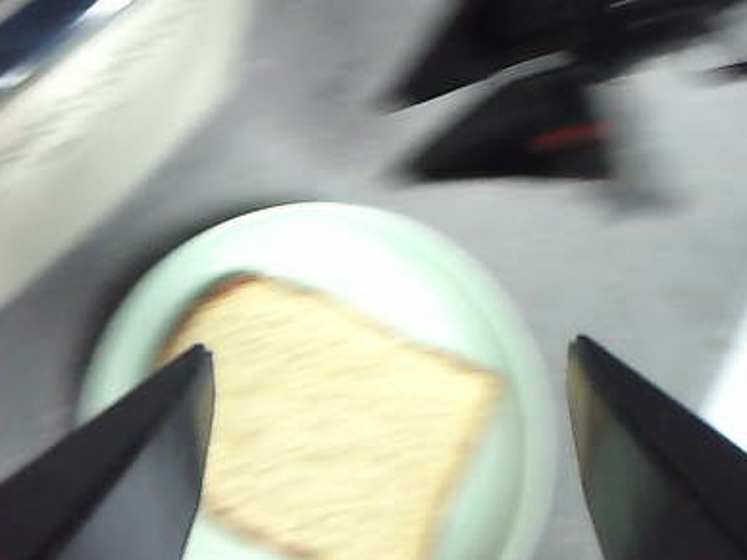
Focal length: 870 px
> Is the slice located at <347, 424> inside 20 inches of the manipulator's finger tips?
yep
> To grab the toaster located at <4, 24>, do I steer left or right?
left
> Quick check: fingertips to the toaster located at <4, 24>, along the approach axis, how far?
14.5 centimetres
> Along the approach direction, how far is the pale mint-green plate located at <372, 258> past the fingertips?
29.4 centimetres
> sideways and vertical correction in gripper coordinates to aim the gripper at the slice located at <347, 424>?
2.2 centimetres to the left; 18.3 centimetres down
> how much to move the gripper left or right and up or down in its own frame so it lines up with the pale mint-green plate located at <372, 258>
1.2 centimetres to the left; 13.5 centimetres down
